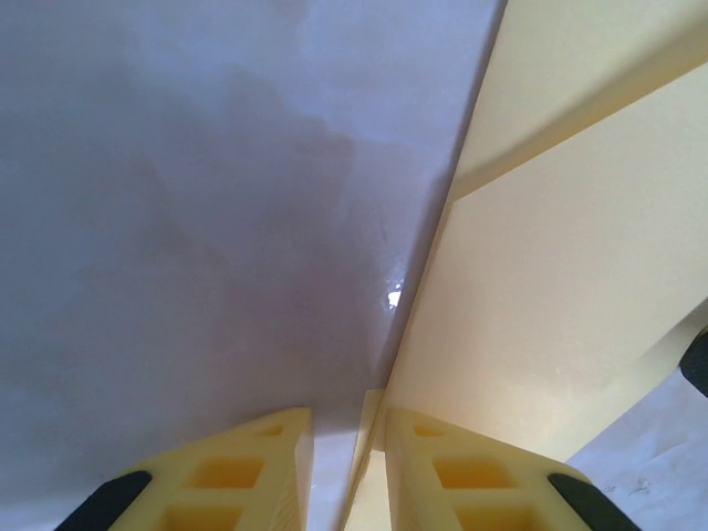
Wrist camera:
camera proximity the surface at 695,351 vs the surface at 493,217:
surface at 493,217
viewer distance to the surface at 439,28 (cm):
6.9
d(the surface at 581,44, the surface at 284,144) (cm):
5.6
the surface at 695,351 distance from the surface at 121,283 (cm):
14.5
depth at the surface at 533,87 (cm):
7.7
